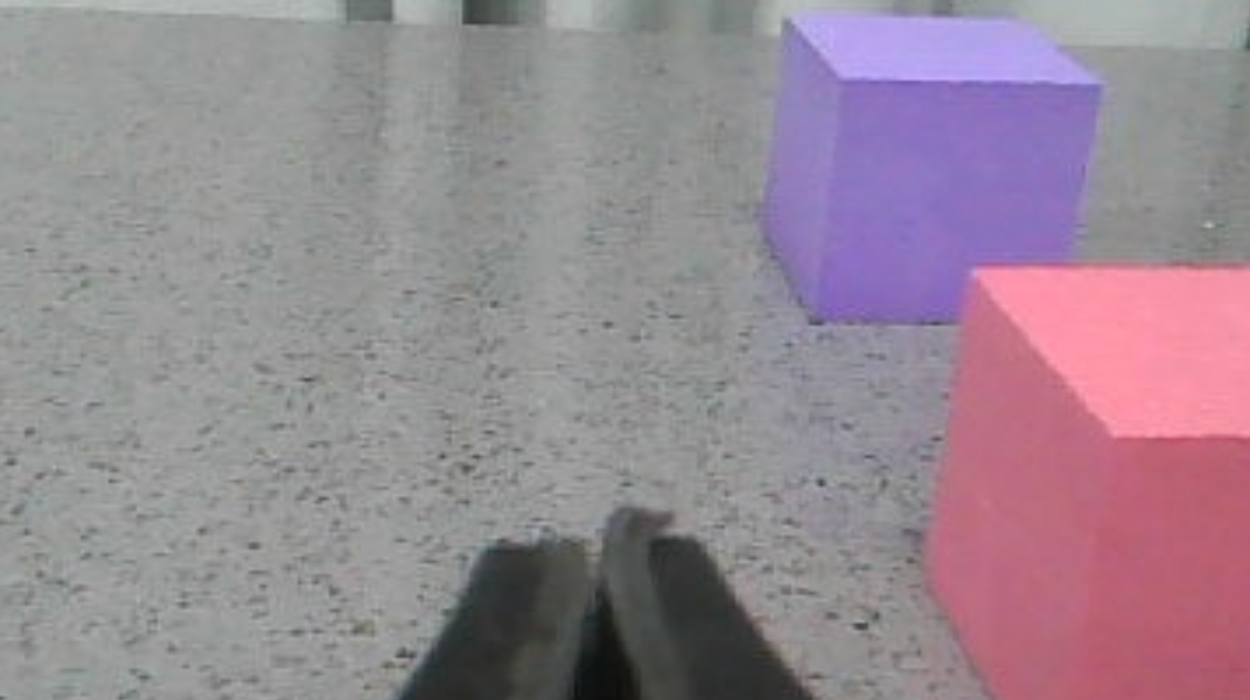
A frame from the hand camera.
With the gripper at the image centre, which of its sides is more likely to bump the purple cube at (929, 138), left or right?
Right.
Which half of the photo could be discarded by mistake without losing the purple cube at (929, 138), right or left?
Left.
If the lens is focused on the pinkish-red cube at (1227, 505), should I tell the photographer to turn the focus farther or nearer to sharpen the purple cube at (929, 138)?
Farther.
